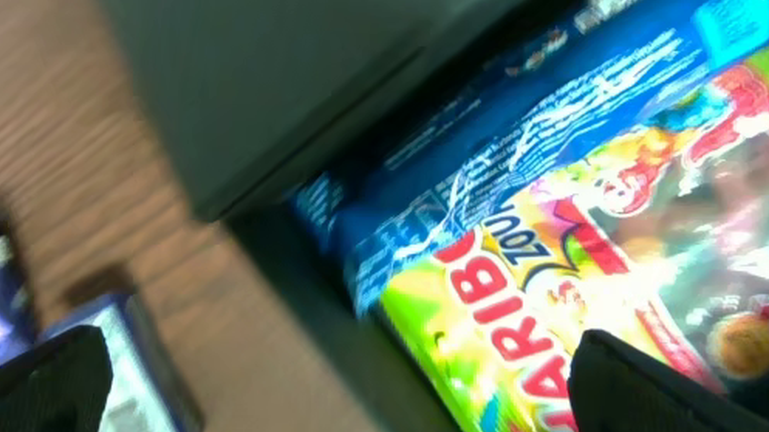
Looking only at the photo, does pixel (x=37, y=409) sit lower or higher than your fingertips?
lower
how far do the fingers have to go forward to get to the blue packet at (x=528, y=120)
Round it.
roughly 8 cm
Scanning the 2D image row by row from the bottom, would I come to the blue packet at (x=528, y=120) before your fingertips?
no
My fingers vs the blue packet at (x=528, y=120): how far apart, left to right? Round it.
right: 6 cm
